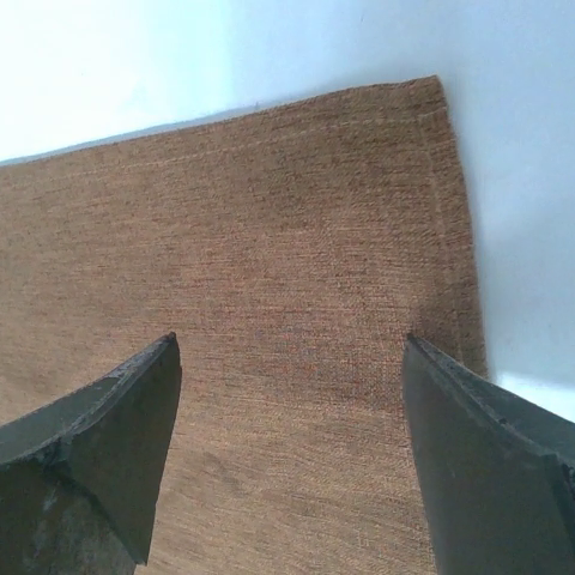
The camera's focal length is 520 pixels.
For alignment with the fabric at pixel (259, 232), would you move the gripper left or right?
Left

